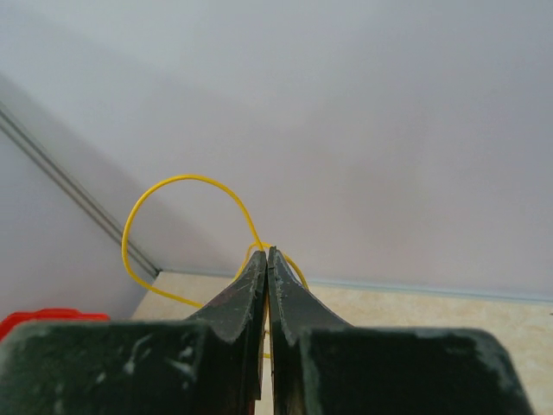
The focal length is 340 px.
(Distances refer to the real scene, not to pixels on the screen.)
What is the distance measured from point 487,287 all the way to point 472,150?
31.0 cm

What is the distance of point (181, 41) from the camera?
46.9cm

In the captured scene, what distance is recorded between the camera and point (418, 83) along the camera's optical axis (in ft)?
1.316

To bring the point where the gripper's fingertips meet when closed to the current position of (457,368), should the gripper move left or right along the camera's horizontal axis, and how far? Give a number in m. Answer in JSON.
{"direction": "right", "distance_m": 0.021}

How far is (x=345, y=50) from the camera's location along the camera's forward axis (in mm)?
403

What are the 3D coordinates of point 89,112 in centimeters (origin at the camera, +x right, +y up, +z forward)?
(-35.8, 18.7, 64.2)

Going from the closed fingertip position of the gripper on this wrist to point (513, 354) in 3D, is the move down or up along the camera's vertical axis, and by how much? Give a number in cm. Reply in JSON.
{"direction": "down", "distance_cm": 21.1}

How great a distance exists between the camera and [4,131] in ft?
2.384

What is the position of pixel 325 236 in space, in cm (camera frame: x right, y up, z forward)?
(9.7, -5.2, 67.1)

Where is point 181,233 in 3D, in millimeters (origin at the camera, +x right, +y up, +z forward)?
(-241, -57, 855)

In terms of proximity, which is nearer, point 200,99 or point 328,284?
point 200,99

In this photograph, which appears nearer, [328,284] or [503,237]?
[503,237]

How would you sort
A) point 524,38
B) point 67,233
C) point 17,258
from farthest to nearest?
1. point 67,233
2. point 17,258
3. point 524,38

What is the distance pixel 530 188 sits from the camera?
0.448 m

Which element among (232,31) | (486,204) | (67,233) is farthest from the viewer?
(67,233)

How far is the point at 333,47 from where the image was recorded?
406 millimetres

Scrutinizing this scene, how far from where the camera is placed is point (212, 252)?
873mm

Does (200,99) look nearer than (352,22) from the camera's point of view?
No

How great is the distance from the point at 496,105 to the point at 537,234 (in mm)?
233

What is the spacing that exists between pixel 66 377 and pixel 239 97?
50.7 cm

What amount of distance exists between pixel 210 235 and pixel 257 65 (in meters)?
0.463

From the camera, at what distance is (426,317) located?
63.0 cm

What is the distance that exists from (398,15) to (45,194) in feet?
2.729

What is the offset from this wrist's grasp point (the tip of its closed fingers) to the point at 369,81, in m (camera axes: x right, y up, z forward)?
(0.120, 0.180, 0.271)

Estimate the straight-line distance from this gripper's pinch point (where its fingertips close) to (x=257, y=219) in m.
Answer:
0.556

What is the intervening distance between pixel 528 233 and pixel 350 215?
10.51 inches

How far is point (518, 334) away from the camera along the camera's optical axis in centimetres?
55.3
